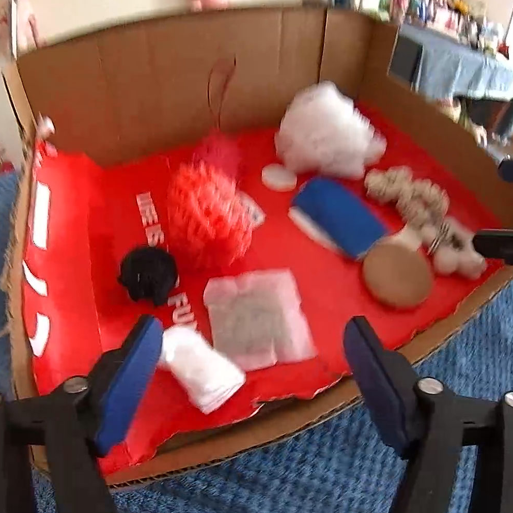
- Next, the distance between the red yarn ball at (208, 222) and the cardboard box at (120, 93).
(1) 1.4 inches
(2) 0.7 inches
(3) 3.0 inches
(4) 6.2 inches
- 4
- Estimate depth: the cardboard box.
(1) 9.3 inches
(2) 15.9 inches
(3) 27.3 inches
- 1
- Planning a pinch grasp: is the red yarn ball at (208, 222) narrower than the 3 inches finger gap?
(1) No
(2) Yes
- 2
